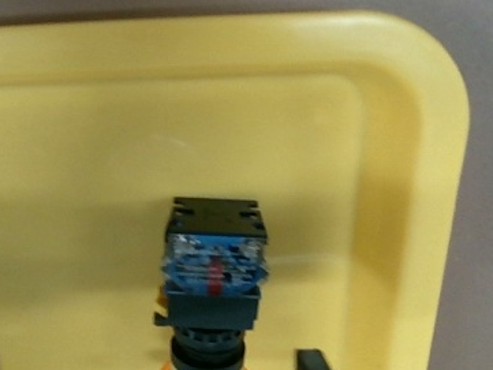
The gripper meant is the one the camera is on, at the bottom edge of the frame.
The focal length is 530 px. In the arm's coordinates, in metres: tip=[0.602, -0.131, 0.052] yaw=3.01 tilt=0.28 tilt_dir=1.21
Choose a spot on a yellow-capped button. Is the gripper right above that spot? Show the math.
Yellow-capped button: pixel (209, 305)
Going straight down, the gripper lands at: (156, 302)
Gap right in the picture ≈ 0.019 m
Gap up in the picture ≈ 0.004 m
Picture right, in the arm's axes = (cos(yaw), sin(yaw)) = (cos(3.01), sin(3.01)) = (-0.991, 0.131)
Picture up, in the arm's axes = (-sin(yaw), cos(yaw)) = (-0.131, -0.991)
Move = gap right * picture right + gap up * picture up = 0.019 * (-0.991, 0.131) + 0.004 * (-0.131, -0.991) = (-0.019, -0.001) m
Target = tip + move = (0.602, -0.131) + (-0.019, -0.001) = (0.583, -0.132) m
Distance to move = sqrt((-0.019)^2 + (-0.001)^2) = 0.019 m
Lined up (within 0.02 m)? 0.019 < 0.02, so yes
